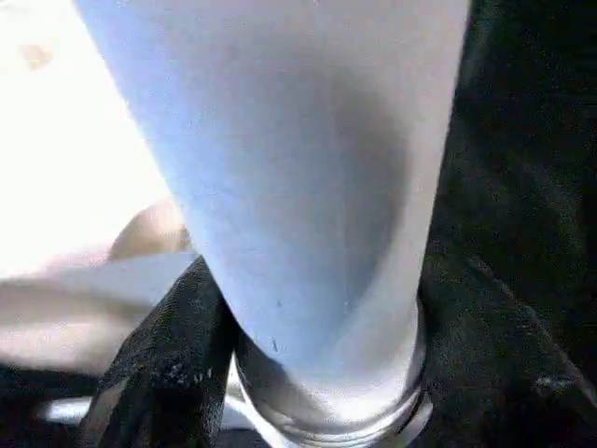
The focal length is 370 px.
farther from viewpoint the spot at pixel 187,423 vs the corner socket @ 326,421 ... The corner socket @ 326,421.
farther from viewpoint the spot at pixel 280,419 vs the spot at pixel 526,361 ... The spot at pixel 280,419.
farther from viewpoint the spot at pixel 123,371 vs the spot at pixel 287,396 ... The spot at pixel 287,396.
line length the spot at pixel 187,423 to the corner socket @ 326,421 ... 36mm.
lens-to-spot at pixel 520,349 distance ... 65mm.
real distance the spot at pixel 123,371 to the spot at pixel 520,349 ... 70mm.
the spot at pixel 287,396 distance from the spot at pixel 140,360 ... 39mm.
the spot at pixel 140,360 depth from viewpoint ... 66mm.
